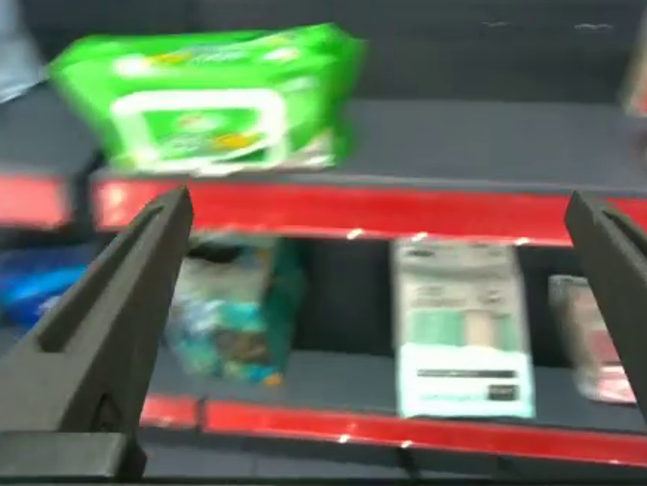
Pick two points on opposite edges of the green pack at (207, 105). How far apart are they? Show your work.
Physical size ≈ 11.1 cm
Edges: (204, 33), (211, 175)
Size in pixels = √((211 − 204)² + (175 − 33)²) = 142 px
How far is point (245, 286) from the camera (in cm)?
59.1
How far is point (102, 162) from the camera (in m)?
0.436
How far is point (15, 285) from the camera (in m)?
0.714
